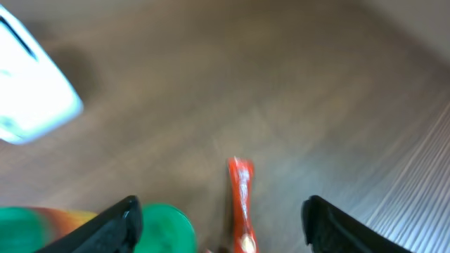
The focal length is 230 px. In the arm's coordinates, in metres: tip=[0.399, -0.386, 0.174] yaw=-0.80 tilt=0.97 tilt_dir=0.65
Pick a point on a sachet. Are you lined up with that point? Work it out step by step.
Sachet: pixel (240, 204)
Going straight down, the gripper lands at: (195, 235)
Offset right in the image: about 0.050 m
Offset up in the image: about 0.036 m
Image right, in the arm's axes = (cos(yaw), sin(yaw)) = (cos(-0.80), sin(-0.80)) = (0.697, -0.717)
Image up, in the arm's axes = (-sin(yaw), cos(yaw)) = (0.717, 0.697)
Move = offset right * image right + offset up * image up = 0.050 * (0.697, -0.717) + 0.036 * (0.717, 0.697) = (0.061, -0.011) m
Goal = tip + move = (0.399, -0.386) + (0.061, -0.011) = (0.460, -0.397) m
Length of the move = sqrt(0.061^2 + (-0.011)^2) = 0.062 m
Lined up (within 0.02 m)? 0.062 >= 0.02, so no
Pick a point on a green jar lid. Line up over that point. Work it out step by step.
Green jar lid: pixel (167, 228)
Going straight down, the gripper lands at: (195, 235)
Offset right in the image: about -0.027 m
Offset up in the image: about 0.000 m
Image right, in the arm's axes = (cos(yaw), sin(yaw)) = (cos(-0.80), sin(-0.80)) = (0.697, -0.717)
Image up, in the arm's axes = (-sin(yaw), cos(yaw)) = (0.717, 0.697)
Move = offset right * image right + offset up * image up = -0.027 * (0.697, -0.717) + 0.000 * (0.717, 0.697) = (-0.019, 0.019) m
Goal = tip + move = (0.399, -0.386) + (-0.019, 0.019) = (0.380, -0.367) m
Length of the move = sqrt((-0.019)^2 + 0.019^2) = 0.027 m
Already lined up (within 0.02 m)? 0.027 >= 0.02, so no
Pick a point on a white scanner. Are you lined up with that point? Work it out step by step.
White scanner: pixel (31, 91)
Going straight down, the gripper lands at: (195, 235)
Offset right in the image: about -0.188 m
Offset up in the image: about 0.132 m
Image right, in the arm's axes = (cos(yaw), sin(yaw)) = (cos(-0.80), sin(-0.80)) = (0.697, -0.717)
Image up, in the arm's axes = (-sin(yaw), cos(yaw)) = (0.717, 0.697)
Move = offset right * image right + offset up * image up = -0.188 * (0.697, -0.717) + 0.132 * (0.717, 0.697) = (-0.036, 0.227) m
Goal = tip + move = (0.399, -0.386) + (-0.036, 0.227) = (0.363, -0.159) m
Length of the move = sqrt((-0.036)^2 + 0.227^2) = 0.230 m
Lined up (within 0.02 m)? 0.230 >= 0.02, so no
